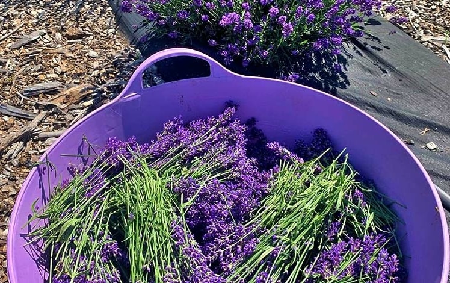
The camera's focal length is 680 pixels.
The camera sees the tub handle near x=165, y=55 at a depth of 0.743 metres.
